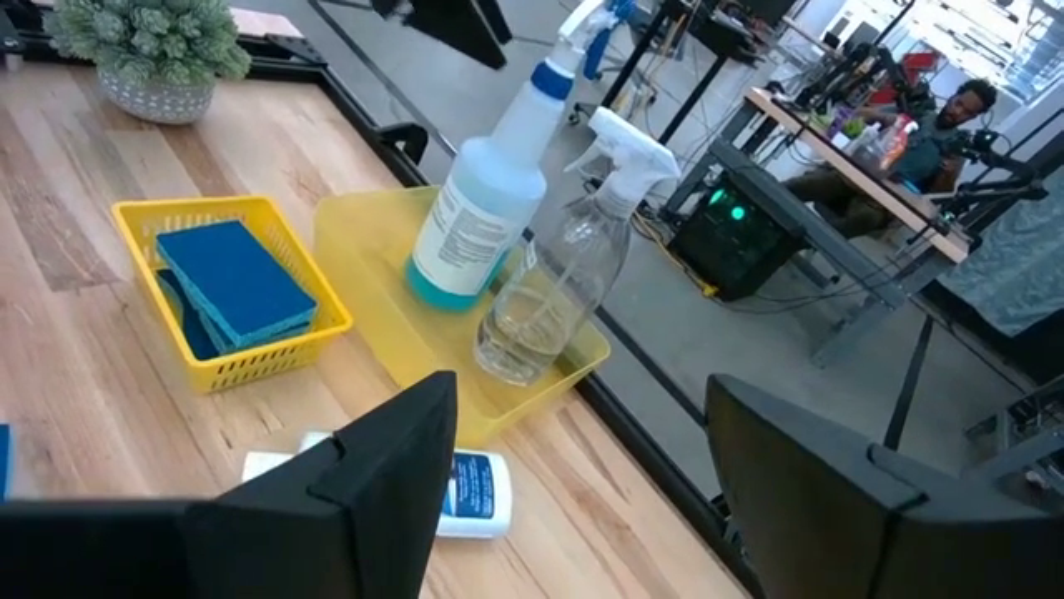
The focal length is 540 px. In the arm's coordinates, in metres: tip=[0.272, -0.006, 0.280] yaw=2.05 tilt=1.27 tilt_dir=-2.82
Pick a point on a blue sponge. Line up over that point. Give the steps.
Blue sponge: at (241, 290)
Going straight down, the gripper lands: below the image
Error right in the image ≈ -0.126 m
Error up in the image ≈ 0.230 m
Image right, in the arm's axes = (cos(yaw), sin(yaw)) = (cos(2.05), sin(2.05)) = (-0.461, 0.887)
Image up, in the arm's axes = (-sin(yaw), cos(yaw)) = (-0.887, -0.461)
Move = error right · image right + error up · image up = -0.126 · (-0.461, 0.887) + 0.230 · (-0.887, -0.461) = (-0.146, -0.218) m
Goal = tip + move = (0.272, -0.006) + (-0.146, -0.218) = (0.126, -0.224) m
Distance to move = √((-0.146)² + (-0.218)²) = 0.262 m
Lined up before moving (within 0.02 m)? 0.262 ≥ 0.02, so no
